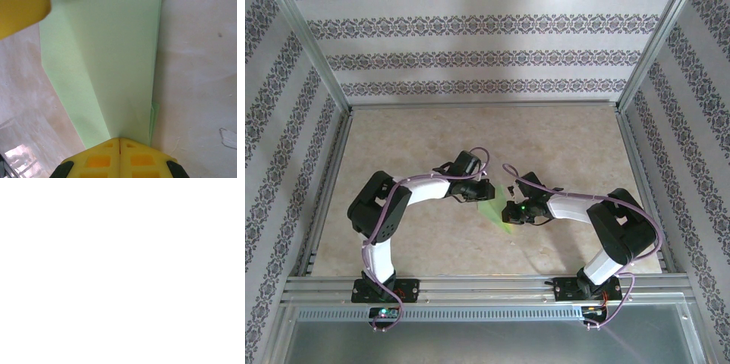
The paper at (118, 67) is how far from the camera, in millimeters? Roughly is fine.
~78 mm
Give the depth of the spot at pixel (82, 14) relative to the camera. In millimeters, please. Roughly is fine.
~83 mm
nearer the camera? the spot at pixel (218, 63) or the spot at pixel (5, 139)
The spot at pixel (218, 63)
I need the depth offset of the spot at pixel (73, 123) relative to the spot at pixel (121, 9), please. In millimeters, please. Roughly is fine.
~51 mm
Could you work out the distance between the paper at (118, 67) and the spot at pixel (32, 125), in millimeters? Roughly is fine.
~145 mm
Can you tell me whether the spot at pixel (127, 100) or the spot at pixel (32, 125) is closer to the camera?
The spot at pixel (127, 100)
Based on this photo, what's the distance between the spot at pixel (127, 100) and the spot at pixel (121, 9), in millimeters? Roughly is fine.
~46 mm
